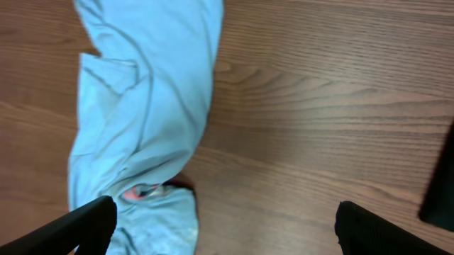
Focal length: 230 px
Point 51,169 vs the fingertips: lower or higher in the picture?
higher
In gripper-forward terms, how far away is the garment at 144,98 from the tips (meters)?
0.241 meters
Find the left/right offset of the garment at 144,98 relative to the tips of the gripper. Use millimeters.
118 millimeters to the left
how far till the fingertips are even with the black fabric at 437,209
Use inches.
5.4 inches
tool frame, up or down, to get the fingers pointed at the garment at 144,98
down
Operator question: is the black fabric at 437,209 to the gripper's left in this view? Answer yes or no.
no
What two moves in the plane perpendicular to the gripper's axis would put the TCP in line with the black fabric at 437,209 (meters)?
0.257 meters to the right, 0.140 meters down
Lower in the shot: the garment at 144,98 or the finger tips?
the finger tips
